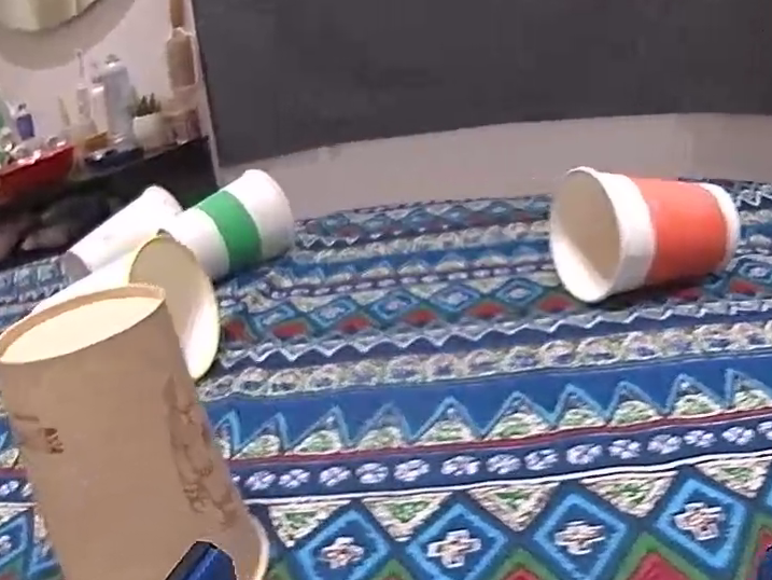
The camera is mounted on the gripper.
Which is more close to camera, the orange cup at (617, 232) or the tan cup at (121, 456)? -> The tan cup.
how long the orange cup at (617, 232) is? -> 108 mm.
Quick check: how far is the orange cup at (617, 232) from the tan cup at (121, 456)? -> 265 mm.
